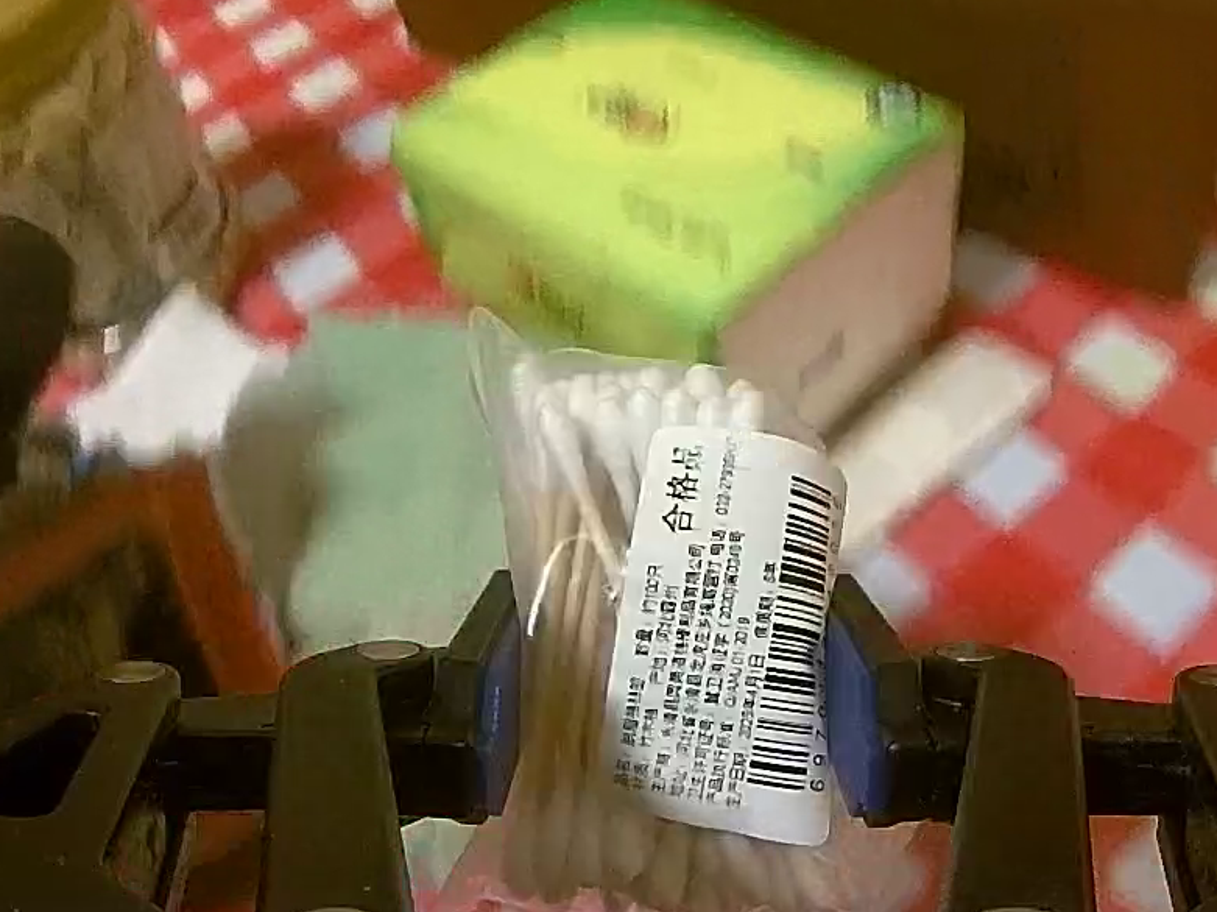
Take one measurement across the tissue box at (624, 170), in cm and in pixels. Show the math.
Actual span ~ 15.8 cm
Opposite edges: (431, 97), (946, 292)
Span in pixels = sqrt((946 - 431)**2 + (292 - 97)**2) = 551 px
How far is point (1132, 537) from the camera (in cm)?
29.2
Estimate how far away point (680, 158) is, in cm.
28.8
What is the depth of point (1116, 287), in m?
0.353
